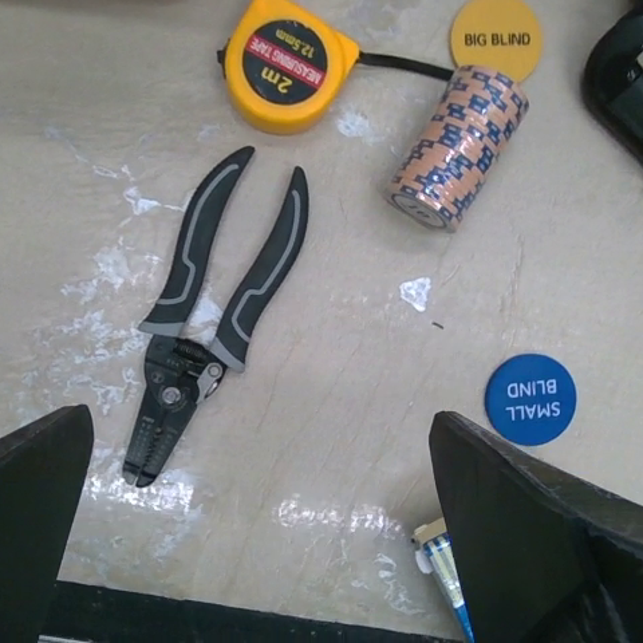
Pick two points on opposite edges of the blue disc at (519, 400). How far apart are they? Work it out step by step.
Physical size ≈ 5.0 cm
Edges: (484, 400), (576, 400)
Apparent size = 576 - 484 = 92 px
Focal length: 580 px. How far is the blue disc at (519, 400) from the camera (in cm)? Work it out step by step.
Distance from the camera = focal length × physical size / apparent size = 580 × 5.0 / 92 = 31.5 cm
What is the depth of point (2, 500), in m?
0.100
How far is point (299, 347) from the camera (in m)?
0.299
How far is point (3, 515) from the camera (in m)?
0.101
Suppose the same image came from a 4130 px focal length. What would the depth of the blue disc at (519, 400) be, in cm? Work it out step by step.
Distance from the camera = focal length × physical size / apparent size = 4130 × 5.0 / 92 = 224.5 cm
